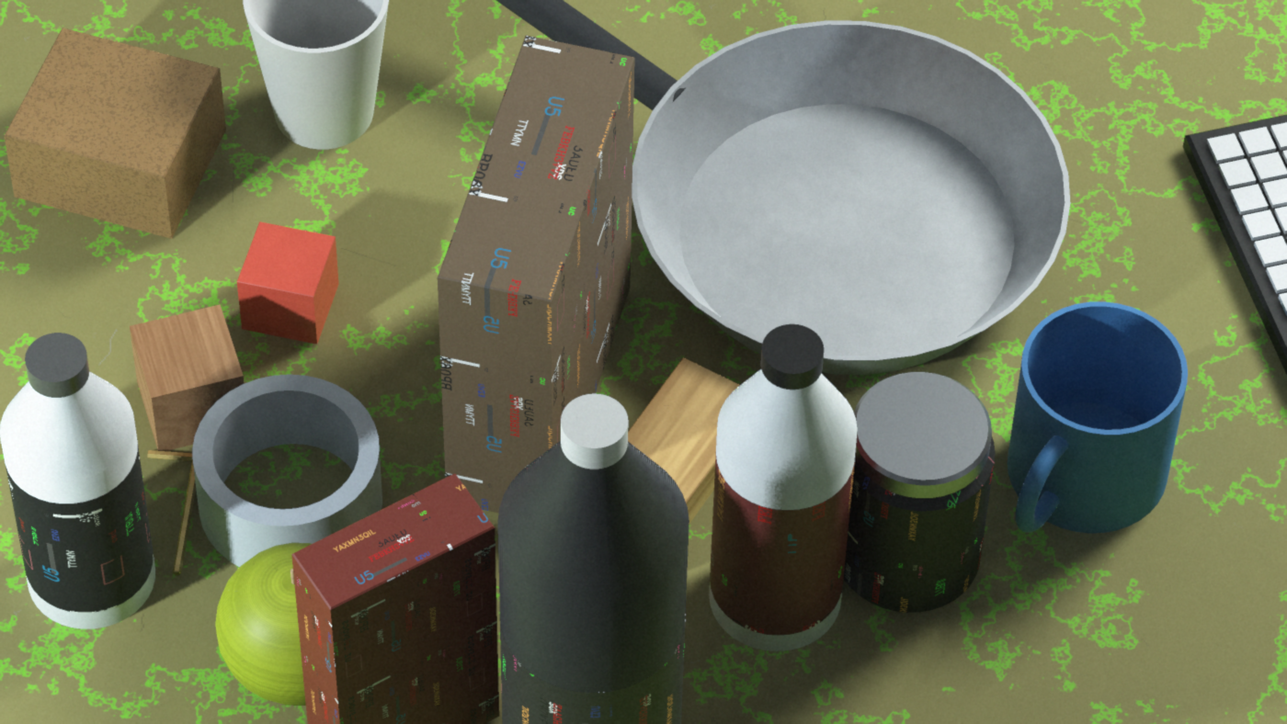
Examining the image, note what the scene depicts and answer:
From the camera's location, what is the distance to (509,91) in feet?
6.966

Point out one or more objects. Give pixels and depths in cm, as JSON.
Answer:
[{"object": "box", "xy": [116, 132], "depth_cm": 228.4}, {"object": "cup", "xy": [319, 65], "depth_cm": 227.7}]

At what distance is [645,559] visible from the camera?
1892mm

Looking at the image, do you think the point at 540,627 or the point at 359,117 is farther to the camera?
the point at 359,117

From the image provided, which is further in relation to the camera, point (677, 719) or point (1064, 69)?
point (1064, 69)

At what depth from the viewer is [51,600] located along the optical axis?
2.142 meters

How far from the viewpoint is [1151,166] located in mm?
2351

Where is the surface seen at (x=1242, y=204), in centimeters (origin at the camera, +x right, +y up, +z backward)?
(33.2, 8.7, -231.4)

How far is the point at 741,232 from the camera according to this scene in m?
2.313

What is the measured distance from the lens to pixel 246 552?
216.5cm

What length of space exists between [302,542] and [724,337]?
0.897 ft

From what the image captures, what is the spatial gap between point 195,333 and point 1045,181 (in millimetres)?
475

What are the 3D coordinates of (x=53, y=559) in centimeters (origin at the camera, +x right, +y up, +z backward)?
(-29.8, -10.0, -210.8)

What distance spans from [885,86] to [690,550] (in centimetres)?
32.8

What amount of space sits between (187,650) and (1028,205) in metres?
0.531

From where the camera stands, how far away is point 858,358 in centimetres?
221.1

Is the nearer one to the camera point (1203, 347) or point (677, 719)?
point (677, 719)

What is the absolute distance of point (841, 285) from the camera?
2292 millimetres
